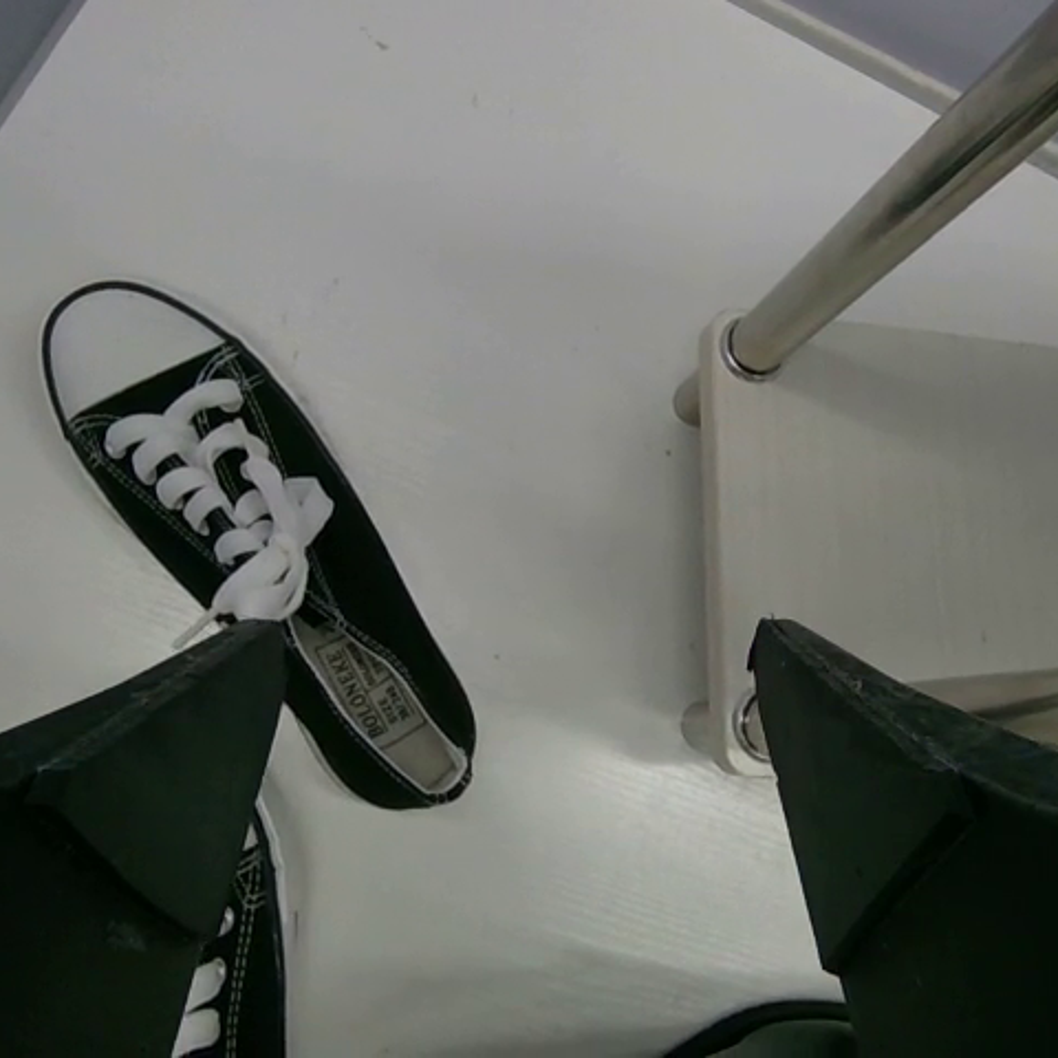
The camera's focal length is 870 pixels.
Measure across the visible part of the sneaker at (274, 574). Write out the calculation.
Physical size ≈ 26.2 cm
Endpoints: (103, 283), (411, 808)
Size in the image = √((411 − 103)² + (808 − 283)²) = 609 px
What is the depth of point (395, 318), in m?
0.41
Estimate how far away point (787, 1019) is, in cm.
38.1
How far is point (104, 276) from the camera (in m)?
0.38
